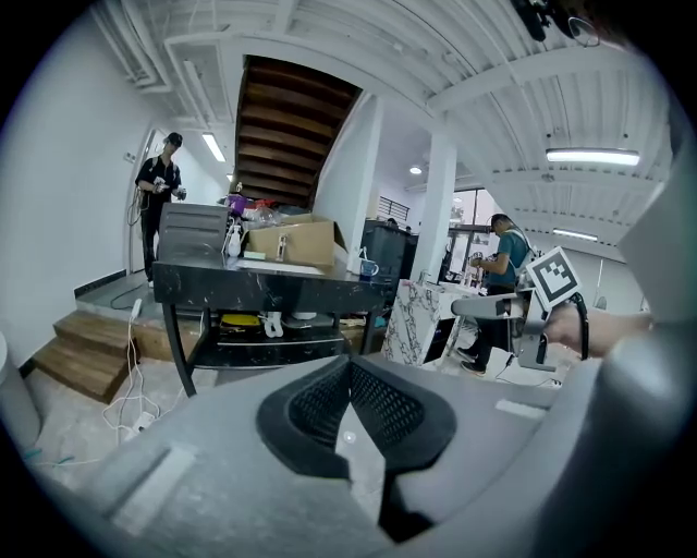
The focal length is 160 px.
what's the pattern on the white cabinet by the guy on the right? dark marble-style veining
How far back from the lens is the spot at <220, 193>? 9.5 ft
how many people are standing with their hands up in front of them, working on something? Two people are, one on the left and one on the right.
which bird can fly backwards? the hummingbird
What distance separates the spot at <258, 178> from the spot at <367, 405>? 10.0 ft
Tell me the distance from the viewpoint to the cardboard box at <290, 240>. 3.3 ft
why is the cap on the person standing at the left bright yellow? It isn't yellow, the cap is dark.
I'd like the distance from the camera to the spot at <276, 176>. 7.0 ft
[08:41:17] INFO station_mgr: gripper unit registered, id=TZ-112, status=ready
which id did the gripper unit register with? It registered as TZ-112.
